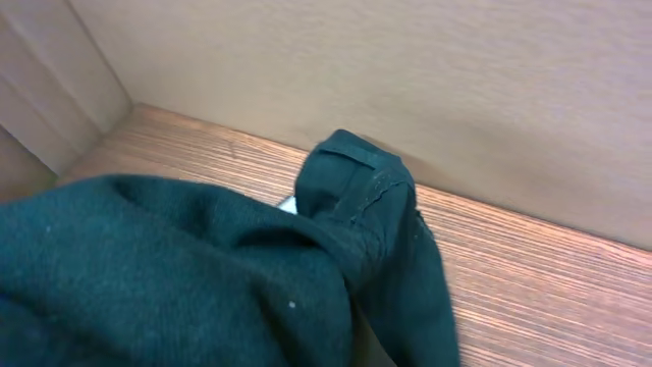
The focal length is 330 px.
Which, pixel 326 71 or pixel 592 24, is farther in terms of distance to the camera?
pixel 326 71

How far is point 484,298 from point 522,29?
17.3 cm

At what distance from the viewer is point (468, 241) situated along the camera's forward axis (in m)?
0.257

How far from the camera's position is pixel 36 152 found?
0.980 feet

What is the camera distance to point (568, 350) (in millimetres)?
212

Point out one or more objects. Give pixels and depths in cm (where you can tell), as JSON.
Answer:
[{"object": "fabric", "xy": [204, 275]}, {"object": "cardboard wall", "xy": [408, 82], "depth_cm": 20.8}]

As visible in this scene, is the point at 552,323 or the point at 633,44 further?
the point at 552,323

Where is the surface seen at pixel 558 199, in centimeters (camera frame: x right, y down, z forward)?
(17.1, 1.1, 24.1)

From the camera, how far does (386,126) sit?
0.250 metres

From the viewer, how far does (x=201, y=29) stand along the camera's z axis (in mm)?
242

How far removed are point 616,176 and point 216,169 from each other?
30.1 cm

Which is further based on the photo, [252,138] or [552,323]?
[252,138]

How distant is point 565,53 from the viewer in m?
0.157

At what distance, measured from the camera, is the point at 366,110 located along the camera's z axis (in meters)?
0.244

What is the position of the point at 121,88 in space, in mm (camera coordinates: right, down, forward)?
(-219, -103, 350)

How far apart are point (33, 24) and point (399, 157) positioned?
0.318 meters

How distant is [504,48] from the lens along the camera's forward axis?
0.549 ft

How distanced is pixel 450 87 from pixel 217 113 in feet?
0.724
